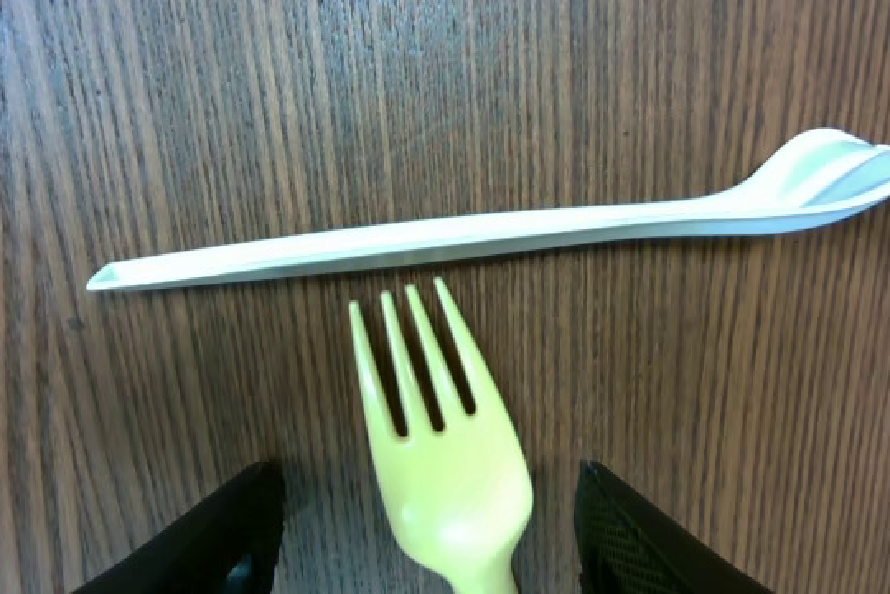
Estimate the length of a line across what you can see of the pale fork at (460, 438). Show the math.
True span ≈ 2.5 cm
Edges: (374, 461), (511, 426)
Apparent span = √((511 − 374)² + (461 − 426)²) = 141 px
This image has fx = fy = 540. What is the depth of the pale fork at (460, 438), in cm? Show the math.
Distance = focal length × true span / apparent span = 540 × 2.5 / 141 = 9.6 cm
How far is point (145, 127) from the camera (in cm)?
8.6
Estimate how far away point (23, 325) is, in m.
0.087
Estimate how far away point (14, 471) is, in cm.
9.1
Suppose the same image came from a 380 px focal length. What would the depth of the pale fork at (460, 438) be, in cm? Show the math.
Distance = focal length × true span / apparent span = 380 × 2.5 / 141 = 6.7 cm
